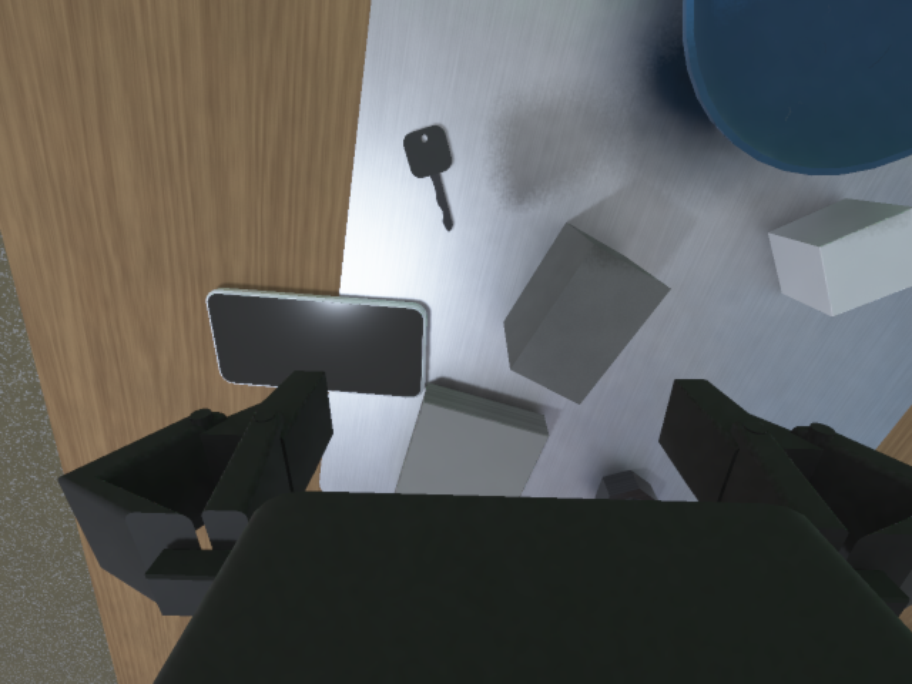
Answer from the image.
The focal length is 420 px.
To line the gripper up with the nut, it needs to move 11.0 cm to the right.
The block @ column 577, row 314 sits 9.8 cm from the gripper's fingertips.
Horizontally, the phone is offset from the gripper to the left.
